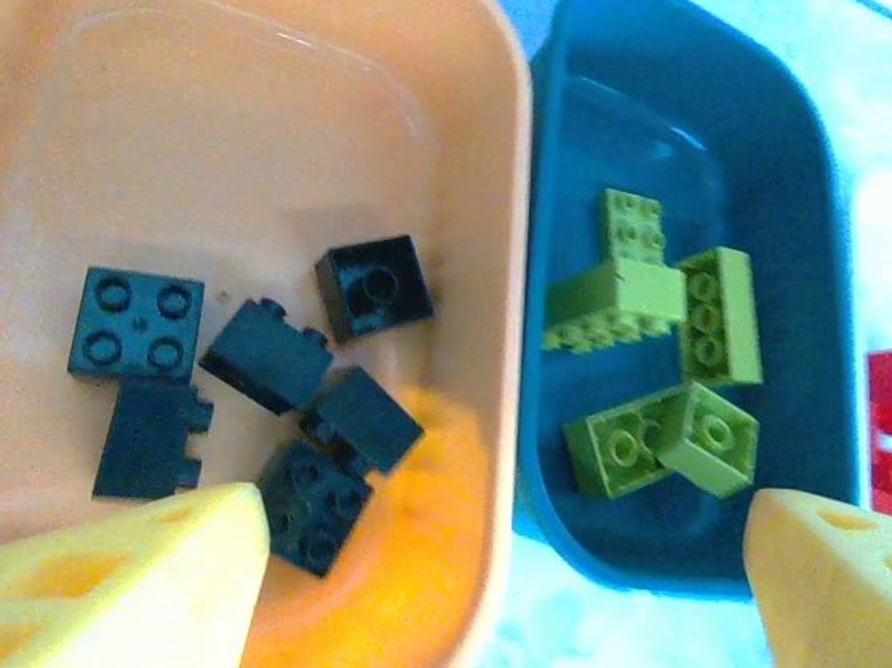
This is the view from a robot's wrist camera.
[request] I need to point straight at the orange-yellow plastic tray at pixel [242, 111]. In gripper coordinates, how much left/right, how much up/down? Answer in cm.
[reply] left 9.8 cm / up 3.0 cm
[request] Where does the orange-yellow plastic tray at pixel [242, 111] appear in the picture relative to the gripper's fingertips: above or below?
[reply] above
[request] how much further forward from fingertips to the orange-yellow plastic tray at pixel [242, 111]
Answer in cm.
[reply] 16.8 cm
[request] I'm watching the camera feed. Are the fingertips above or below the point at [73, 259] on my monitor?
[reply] below
